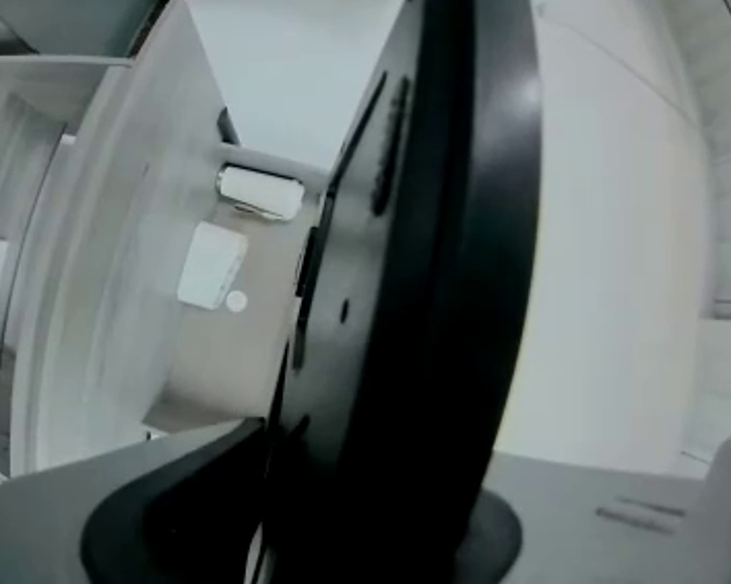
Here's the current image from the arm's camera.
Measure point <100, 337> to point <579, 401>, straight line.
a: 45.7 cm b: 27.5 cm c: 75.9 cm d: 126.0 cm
d: 126.0 cm
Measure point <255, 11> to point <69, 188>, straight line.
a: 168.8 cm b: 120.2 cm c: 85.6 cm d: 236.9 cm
c: 85.6 cm
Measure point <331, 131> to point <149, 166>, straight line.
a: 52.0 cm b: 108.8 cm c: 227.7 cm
a: 52.0 cm
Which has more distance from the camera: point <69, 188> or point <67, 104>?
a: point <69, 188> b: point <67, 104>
b: point <67, 104>
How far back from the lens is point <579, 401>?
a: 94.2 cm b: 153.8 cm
a: 94.2 cm
